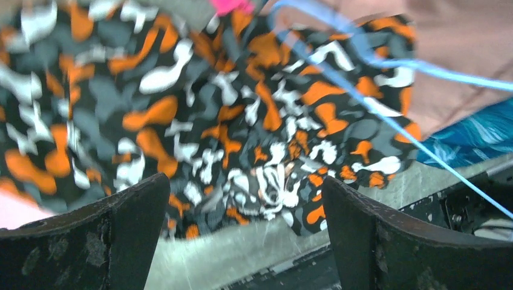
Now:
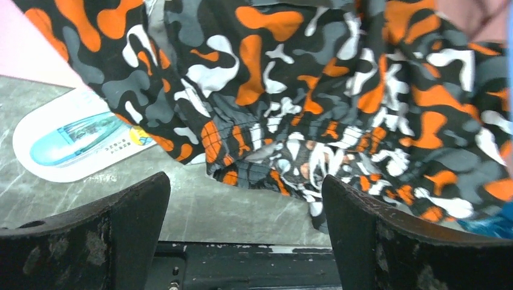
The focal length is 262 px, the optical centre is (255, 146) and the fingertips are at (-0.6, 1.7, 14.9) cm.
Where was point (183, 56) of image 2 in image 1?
[109, 167]
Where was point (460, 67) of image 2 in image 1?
[333, 57]
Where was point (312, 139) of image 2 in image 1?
[249, 168]
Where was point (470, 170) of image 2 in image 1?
[376, 132]
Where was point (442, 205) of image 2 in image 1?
[376, 168]
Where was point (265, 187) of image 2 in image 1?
[224, 226]
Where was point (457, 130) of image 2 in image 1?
[348, 108]
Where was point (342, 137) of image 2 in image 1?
[271, 155]
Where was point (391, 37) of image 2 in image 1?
[263, 66]
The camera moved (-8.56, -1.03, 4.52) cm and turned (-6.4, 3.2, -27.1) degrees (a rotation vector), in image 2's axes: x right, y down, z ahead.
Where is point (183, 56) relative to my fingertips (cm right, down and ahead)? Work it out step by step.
In image 1: (109, 167)
Lens distortion: small
Corrected for the turn = (109, 167) rotated by (6.4, -3.2, 27.1) degrees = (102, 64)
Shift in x = 102 - 183 = -81 px
Pixels from centre = 102 - 255 = -153 px
Depth = (focal length * move right - pixels from centre * move ahead) / shift = (262 * (-8.56) - (-153) * 4.52) / (-81) = (-2242.72 - (-691.56)) / (-81) = -1551.16 / (-81) = 19.2 cm
Right of the camera = (x - centre x) * depth / focal length = (183 - 255) * 19.2 / 262 = -5.3 cm
Down from the camera = (y - centre y) * depth / focal length = (56 - 146) * 19.2 / 262 = -6.6 cm
Offset = (right, down, depth) - fingertips = (-5.3, -6.6, 19.2) - (-0.6, 1.7, 14.9) = (-4.7, -8.3, 4.3) cm
If I closed now, would that point be between the fingertips? no
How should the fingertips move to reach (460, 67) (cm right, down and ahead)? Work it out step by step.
In image 1: (333, 57)
Lens distortion: small
Corrected for the turn = (333, 57) rotated by (6.4, -3.2, 27.1) degrees = (359, 70)
Shift in x = 359 - 460 = -101 px
Pixels from centre = 359 - 255 = 104 px
Depth = (focal length * move right - pixels from centre * move ahead) / shift = (262 * (-8.56) - 104 * 4.52) / (-101) = (-2242.72 - 470.08) / (-101) = -2712.8 / (-101) = 26.9 cm
Right of the camera ≈ 21.4 cm
Down from the camera ≈ -8.2 cm
Offset = (right, down, depth) - fingertips = (21.4, -8.2, 26.9) - (-0.6, 1.7, 14.9) = (22.0, -9.9, 12.0) cm
If I closed now, would that point be between the fingertips? no
